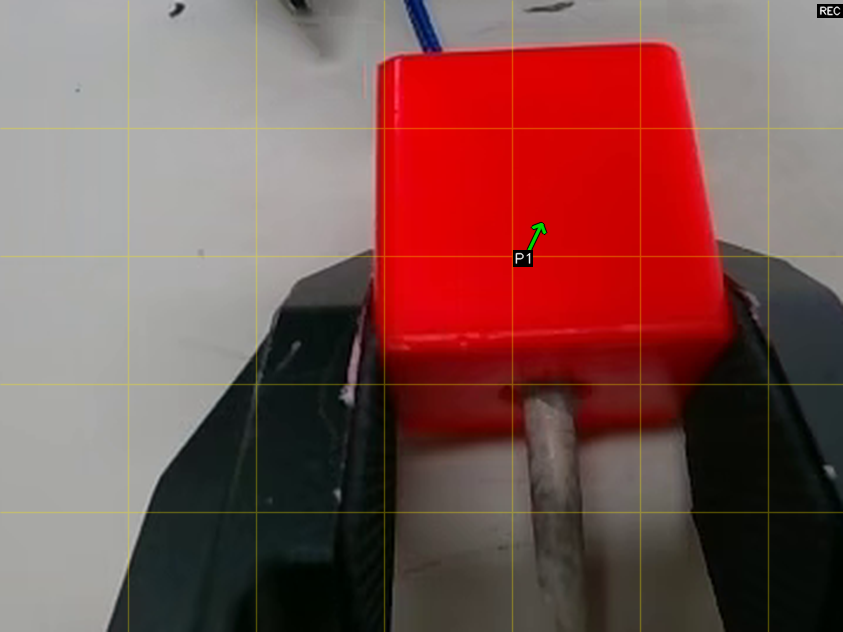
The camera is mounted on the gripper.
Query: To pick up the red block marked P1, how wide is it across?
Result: 2.8 centimeters
